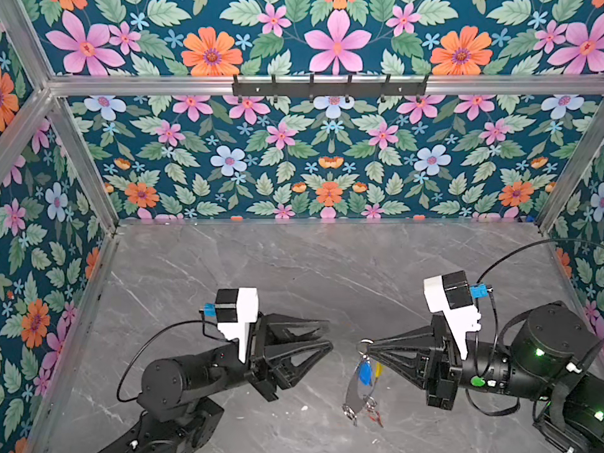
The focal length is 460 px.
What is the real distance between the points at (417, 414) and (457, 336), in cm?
46.1
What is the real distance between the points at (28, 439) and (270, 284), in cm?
59.2
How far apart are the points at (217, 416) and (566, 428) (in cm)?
41.0
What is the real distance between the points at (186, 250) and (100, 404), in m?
0.42
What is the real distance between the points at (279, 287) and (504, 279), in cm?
55.2
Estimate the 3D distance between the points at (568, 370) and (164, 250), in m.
0.98
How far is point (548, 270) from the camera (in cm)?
113.6
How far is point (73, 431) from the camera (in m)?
0.90
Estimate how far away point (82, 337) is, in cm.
103.8
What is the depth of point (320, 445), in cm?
86.7
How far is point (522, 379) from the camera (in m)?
0.50
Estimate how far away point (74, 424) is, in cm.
89.7
